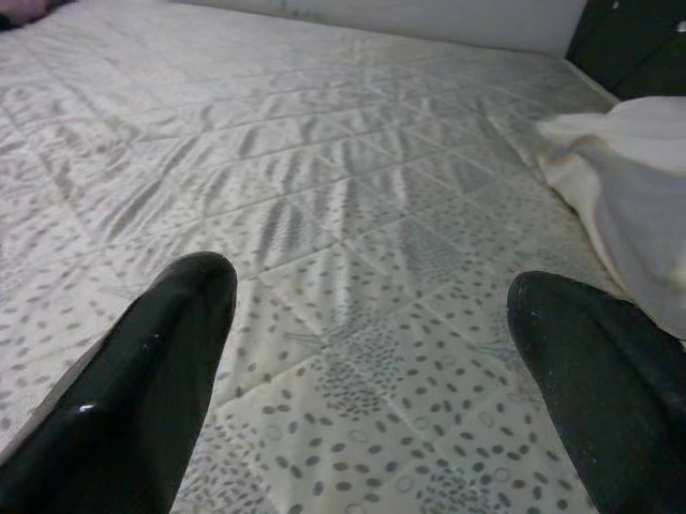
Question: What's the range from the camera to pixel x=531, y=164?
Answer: approximately 66.9 centimetres

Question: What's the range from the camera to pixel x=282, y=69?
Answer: approximately 86.6 centimetres

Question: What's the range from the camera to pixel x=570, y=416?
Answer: approximately 8.0 centimetres

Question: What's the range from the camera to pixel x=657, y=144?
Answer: approximately 44.2 centimetres

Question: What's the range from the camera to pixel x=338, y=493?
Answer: approximately 25.7 centimetres

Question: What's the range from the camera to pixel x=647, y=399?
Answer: approximately 6.1 centimetres

